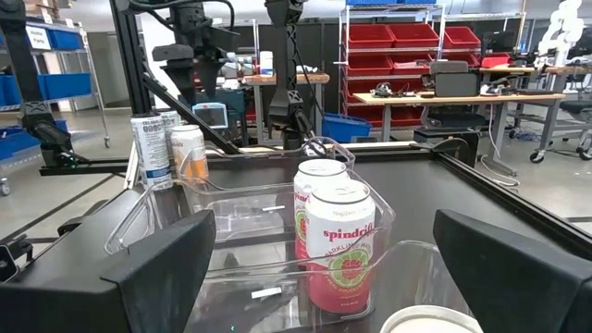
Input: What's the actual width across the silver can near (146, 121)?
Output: 5.4 cm
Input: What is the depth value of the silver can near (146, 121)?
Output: 54.9 cm
